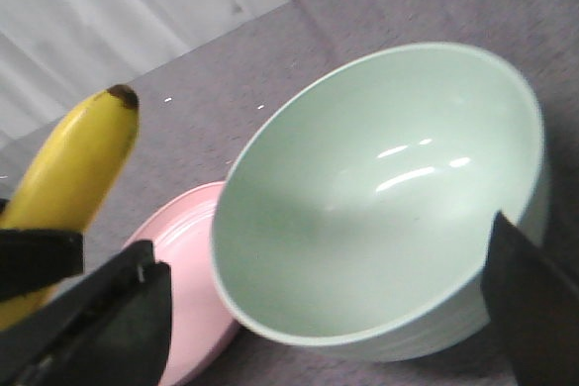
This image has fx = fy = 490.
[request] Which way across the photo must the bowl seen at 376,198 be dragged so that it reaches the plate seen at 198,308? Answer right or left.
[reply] Left
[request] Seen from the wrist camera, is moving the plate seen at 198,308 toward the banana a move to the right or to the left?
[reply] Left
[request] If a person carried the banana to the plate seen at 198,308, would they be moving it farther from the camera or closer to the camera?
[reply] Farther
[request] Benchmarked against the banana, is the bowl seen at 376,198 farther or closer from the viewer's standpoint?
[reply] Farther
